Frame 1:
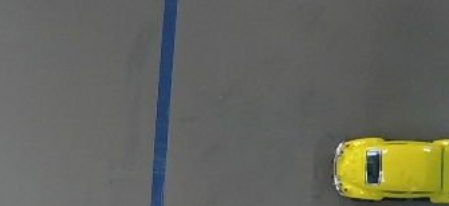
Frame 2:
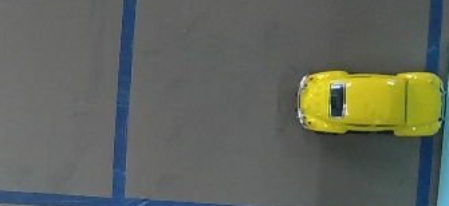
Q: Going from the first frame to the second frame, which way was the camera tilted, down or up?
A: down
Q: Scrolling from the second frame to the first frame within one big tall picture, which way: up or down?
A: up
